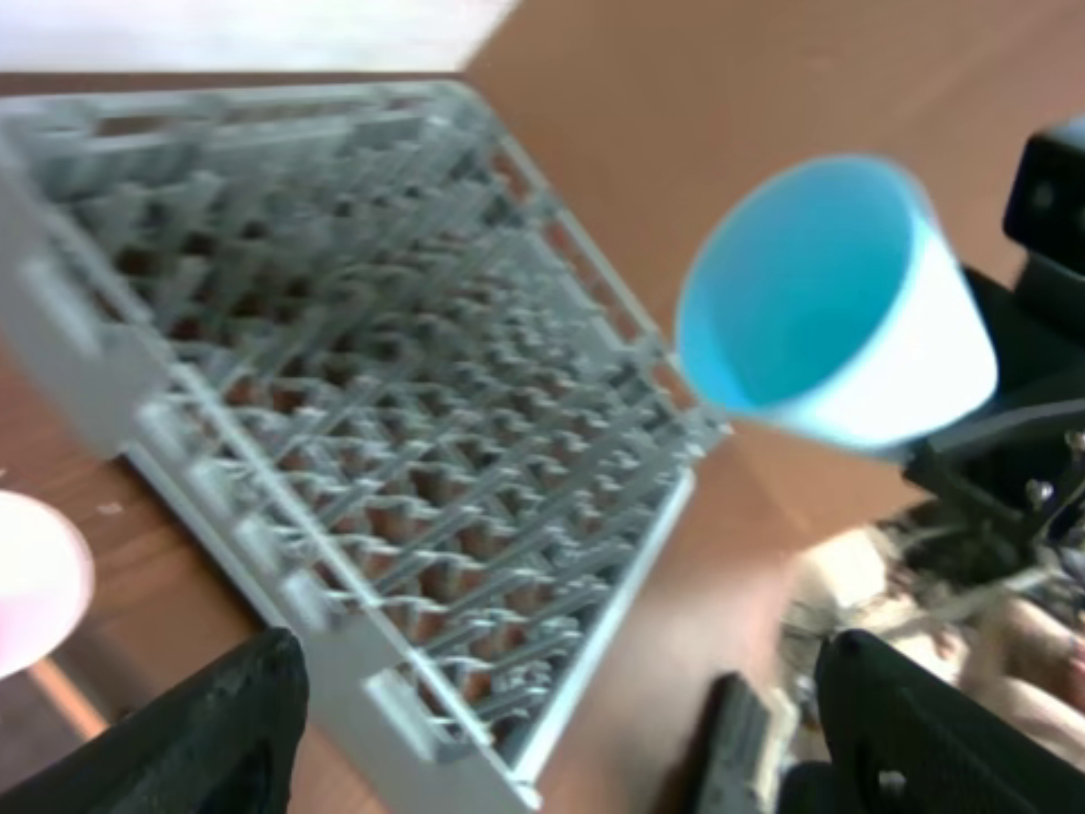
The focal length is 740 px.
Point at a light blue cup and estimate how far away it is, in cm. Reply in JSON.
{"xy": [842, 308], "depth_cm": 21.2}
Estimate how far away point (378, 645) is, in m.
0.385
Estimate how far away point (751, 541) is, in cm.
91.6
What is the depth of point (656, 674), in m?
0.664
